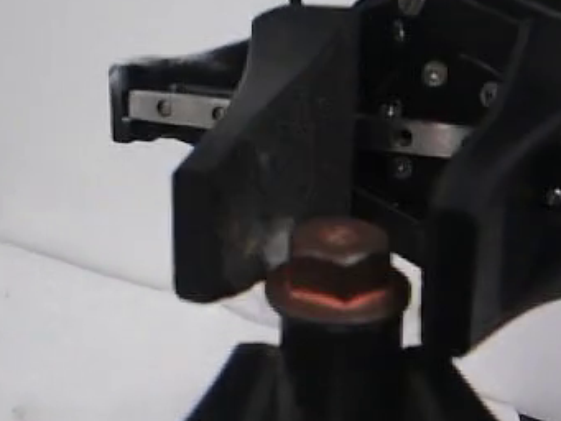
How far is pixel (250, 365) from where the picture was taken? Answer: 10.7 centimeters
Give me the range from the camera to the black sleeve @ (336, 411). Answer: 10.7 centimeters
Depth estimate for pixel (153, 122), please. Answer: 19.9 centimeters
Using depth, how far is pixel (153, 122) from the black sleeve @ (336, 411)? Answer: 11.1 centimeters
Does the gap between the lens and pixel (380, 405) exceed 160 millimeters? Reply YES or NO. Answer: NO
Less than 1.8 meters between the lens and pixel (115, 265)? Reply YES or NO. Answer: YES
